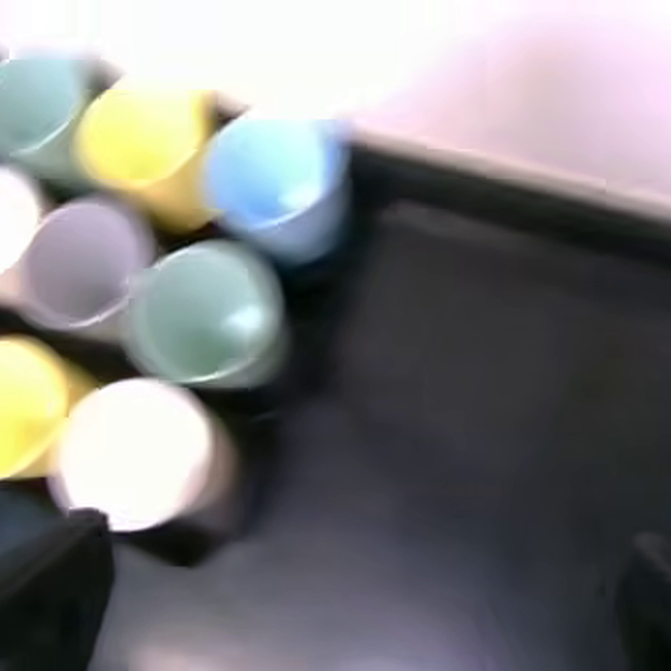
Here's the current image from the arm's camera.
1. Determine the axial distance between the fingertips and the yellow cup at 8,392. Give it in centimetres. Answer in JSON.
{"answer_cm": 20.8}
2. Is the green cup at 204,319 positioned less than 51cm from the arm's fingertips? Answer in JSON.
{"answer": true}
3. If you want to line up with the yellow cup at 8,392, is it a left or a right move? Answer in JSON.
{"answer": "left"}
